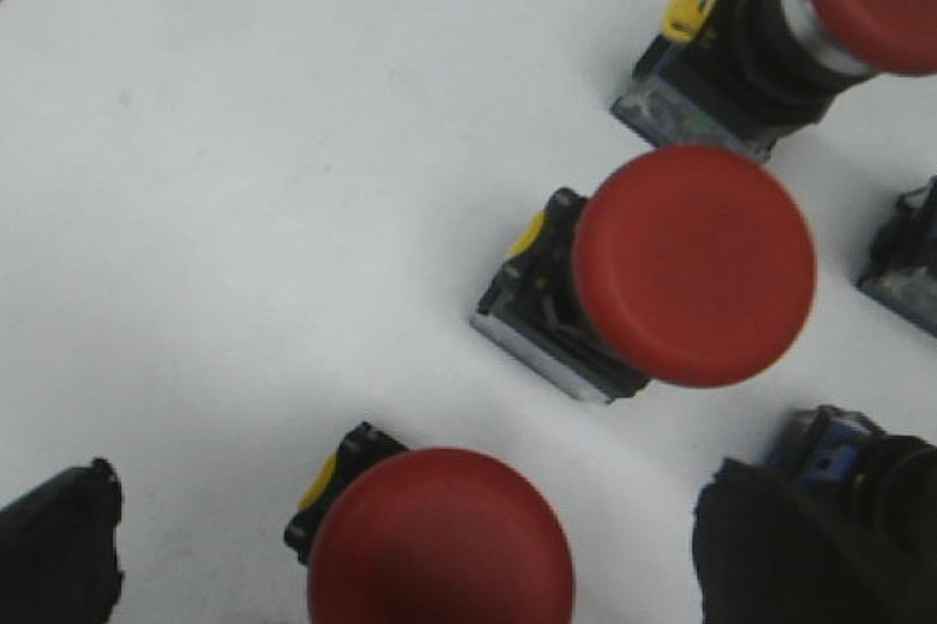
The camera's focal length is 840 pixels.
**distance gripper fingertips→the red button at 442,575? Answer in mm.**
5 millimetres.

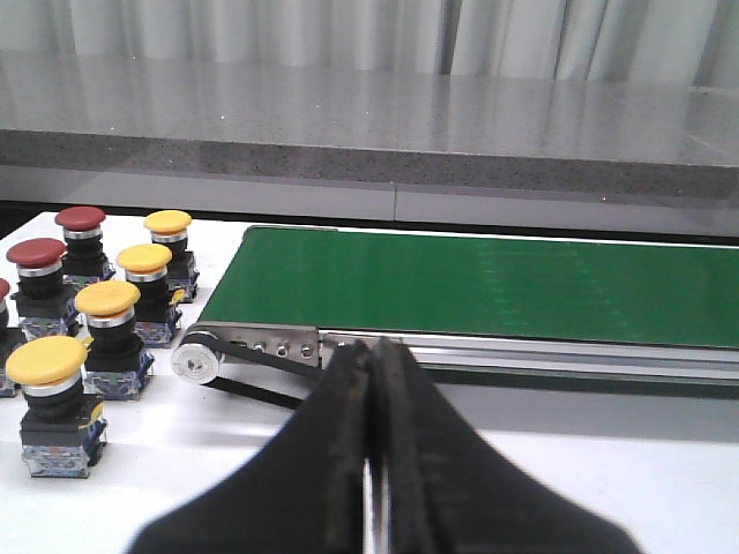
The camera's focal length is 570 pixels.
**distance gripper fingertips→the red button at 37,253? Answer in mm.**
383 millimetres.

